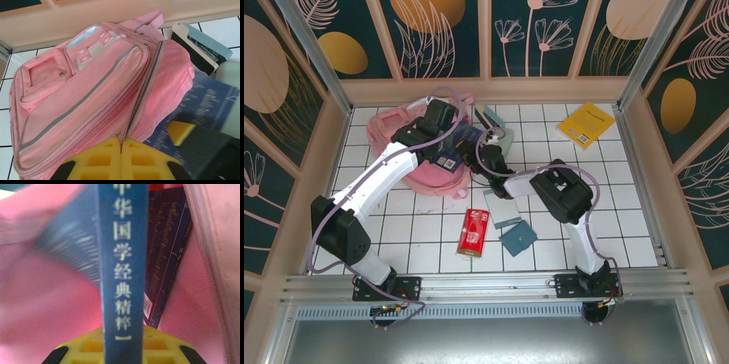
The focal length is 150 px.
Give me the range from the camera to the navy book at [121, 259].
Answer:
about 4.3 centimeters
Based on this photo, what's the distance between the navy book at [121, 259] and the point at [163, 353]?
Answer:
about 4.1 centimeters
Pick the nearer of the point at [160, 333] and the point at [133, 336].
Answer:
the point at [133, 336]
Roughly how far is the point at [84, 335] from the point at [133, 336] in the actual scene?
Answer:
about 3.4 centimeters
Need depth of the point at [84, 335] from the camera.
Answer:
about 7.3 centimeters
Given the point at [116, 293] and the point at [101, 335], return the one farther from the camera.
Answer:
the point at [101, 335]
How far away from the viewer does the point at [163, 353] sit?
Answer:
about 5.8 centimeters
